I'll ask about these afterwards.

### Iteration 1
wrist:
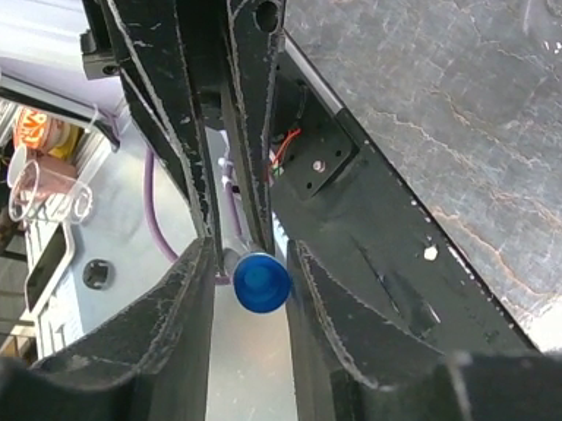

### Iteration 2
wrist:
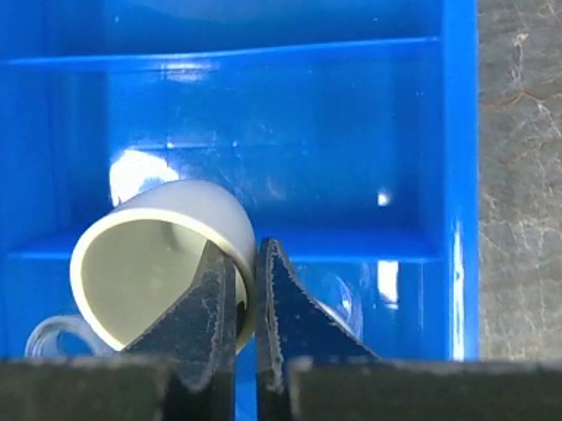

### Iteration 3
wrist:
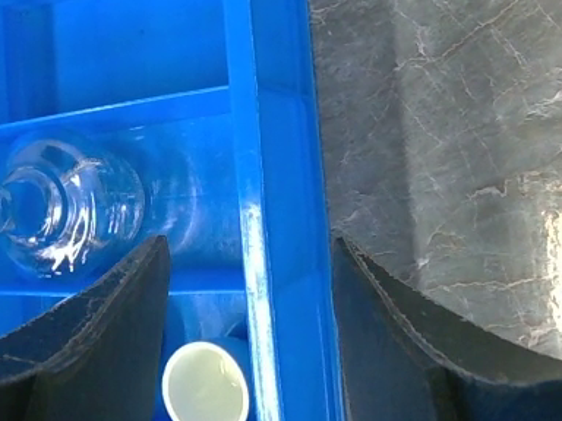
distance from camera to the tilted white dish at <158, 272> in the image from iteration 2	6.2 in
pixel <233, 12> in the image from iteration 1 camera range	6.4 in
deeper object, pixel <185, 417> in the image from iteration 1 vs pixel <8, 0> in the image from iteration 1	Pixel <8, 0> in the image from iteration 1
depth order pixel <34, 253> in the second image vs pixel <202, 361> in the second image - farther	Pixel <34, 253> in the second image
